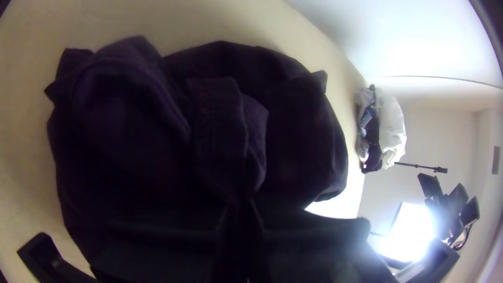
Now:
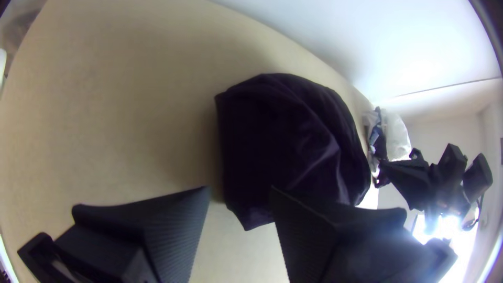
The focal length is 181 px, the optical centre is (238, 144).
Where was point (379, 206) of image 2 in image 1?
[363, 190]
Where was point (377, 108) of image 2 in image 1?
[372, 86]
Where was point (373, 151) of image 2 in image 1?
[364, 134]
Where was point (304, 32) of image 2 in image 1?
out of view
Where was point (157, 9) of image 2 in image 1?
out of view
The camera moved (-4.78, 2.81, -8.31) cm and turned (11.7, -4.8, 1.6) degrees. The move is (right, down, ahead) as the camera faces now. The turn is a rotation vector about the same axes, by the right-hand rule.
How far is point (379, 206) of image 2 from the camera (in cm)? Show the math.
Match in image 1: (363, 190)
Lens distortion: too large to triangulate
Depth by eye ≈ 69.1 cm
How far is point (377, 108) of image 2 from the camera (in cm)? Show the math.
Match in image 1: (372, 86)
Lens distortion: too large to triangulate
Depth by eye ≈ 60.4 cm
